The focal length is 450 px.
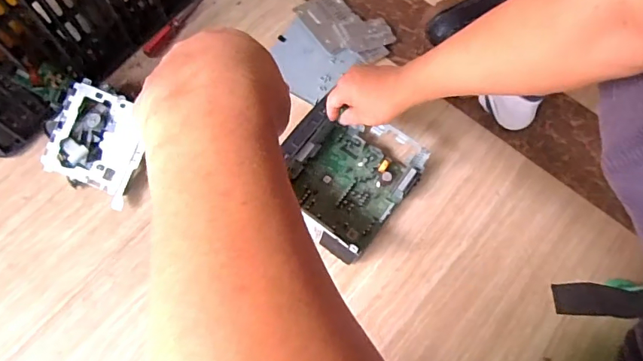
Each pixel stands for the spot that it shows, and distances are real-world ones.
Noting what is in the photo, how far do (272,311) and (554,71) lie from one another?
0.328 meters

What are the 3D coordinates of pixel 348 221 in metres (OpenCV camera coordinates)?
(0.041, 0.062, 0.688)

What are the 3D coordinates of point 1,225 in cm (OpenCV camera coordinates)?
(-49.9, 7.0, 70.5)

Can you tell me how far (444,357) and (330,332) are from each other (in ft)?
1.870

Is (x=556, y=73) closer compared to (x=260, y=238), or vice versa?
(x=260, y=238)

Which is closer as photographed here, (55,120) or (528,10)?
(528,10)

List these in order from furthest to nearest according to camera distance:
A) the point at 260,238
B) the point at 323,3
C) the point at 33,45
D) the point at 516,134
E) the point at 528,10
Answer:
the point at 323,3 → the point at 516,134 → the point at 33,45 → the point at 528,10 → the point at 260,238

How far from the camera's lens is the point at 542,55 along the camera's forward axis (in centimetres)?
35.8

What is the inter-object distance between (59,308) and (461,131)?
2.242 ft

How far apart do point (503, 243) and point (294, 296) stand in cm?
62.1

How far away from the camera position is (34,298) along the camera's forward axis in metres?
0.664

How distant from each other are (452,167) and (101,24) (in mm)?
608

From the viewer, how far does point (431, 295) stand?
2.188 feet

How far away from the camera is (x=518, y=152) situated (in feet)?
2.473

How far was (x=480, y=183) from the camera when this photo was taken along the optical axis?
73.3 cm

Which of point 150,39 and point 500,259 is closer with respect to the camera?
point 500,259

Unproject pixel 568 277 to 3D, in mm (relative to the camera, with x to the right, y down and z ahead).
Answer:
(373, 148, 683)

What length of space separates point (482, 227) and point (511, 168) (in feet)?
0.406

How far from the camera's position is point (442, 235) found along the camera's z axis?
698 mm

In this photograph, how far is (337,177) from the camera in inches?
27.93

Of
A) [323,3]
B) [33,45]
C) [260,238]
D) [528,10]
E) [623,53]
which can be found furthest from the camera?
[323,3]

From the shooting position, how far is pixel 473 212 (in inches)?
28.07

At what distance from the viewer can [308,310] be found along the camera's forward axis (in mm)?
141
